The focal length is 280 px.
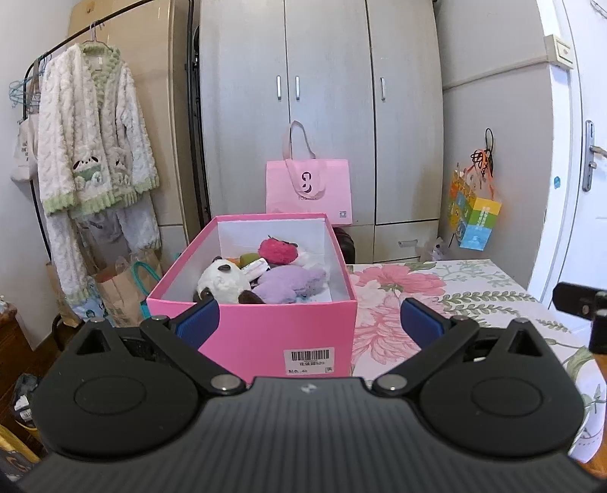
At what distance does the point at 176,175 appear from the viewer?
1162mm

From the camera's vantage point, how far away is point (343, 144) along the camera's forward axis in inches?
43.31

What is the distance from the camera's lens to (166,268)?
4.312 ft

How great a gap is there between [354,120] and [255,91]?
0.41 metres

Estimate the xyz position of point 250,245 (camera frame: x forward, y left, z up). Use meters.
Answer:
(0.515, 0.104, -0.021)

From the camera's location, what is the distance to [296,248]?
0.47 metres

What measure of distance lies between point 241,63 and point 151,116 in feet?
1.55

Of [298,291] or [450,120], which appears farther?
[450,120]

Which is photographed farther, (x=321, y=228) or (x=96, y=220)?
(x=96, y=220)

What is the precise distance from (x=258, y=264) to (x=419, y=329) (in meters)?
0.33

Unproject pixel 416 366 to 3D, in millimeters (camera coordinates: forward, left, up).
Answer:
(65, -29, -35)

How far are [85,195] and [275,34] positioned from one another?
0.92 meters

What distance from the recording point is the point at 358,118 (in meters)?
1.07

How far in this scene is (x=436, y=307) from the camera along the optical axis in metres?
0.40

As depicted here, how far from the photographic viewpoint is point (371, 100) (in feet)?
3.44

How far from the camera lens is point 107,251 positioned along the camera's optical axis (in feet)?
4.07
